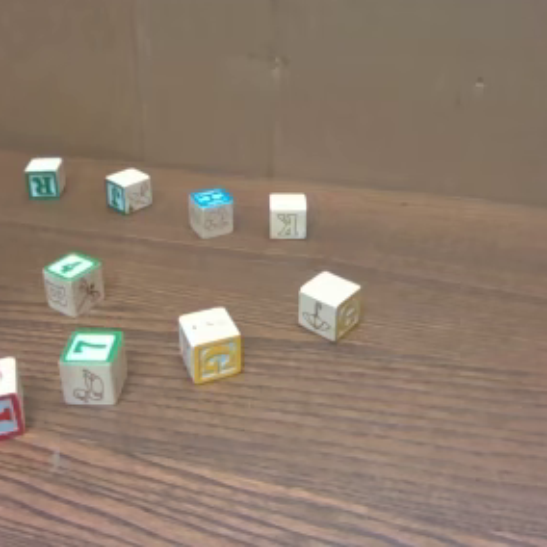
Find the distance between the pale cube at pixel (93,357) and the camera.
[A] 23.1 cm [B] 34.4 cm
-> [B]
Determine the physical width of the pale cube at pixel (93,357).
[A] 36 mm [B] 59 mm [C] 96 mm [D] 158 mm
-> [A]
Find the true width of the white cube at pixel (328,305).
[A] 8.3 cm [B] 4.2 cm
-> [B]
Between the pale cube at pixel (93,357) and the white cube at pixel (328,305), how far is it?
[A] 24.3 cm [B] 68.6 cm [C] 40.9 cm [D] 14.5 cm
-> [D]
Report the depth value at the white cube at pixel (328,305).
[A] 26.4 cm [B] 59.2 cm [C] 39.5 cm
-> [C]
